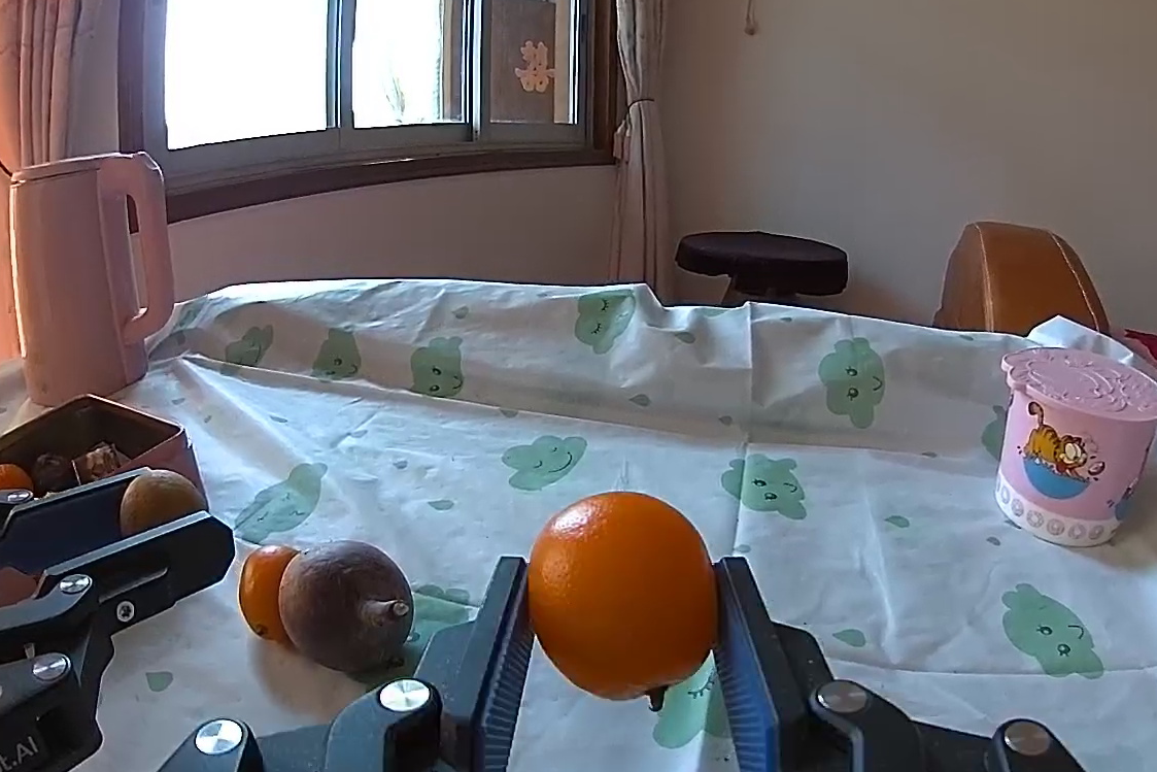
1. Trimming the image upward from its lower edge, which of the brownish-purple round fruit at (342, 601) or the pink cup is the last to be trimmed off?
the pink cup
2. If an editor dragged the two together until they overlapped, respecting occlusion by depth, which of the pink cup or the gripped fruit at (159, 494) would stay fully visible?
the gripped fruit
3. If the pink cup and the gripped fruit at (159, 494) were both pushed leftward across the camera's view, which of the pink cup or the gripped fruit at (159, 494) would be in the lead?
the gripped fruit
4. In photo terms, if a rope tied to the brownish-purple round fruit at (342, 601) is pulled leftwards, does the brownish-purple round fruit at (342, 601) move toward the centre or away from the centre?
away from the centre
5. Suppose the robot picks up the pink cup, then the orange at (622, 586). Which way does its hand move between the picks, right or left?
left
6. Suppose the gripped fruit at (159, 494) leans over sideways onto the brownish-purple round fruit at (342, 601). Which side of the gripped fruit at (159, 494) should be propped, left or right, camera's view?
right
